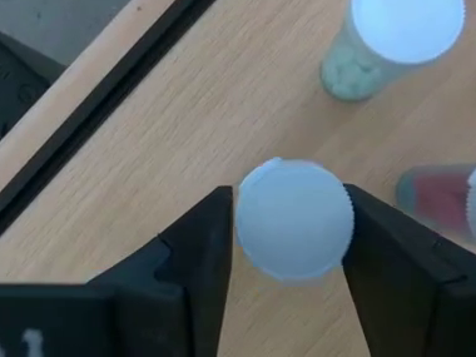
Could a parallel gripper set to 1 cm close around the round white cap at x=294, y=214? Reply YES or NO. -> NO
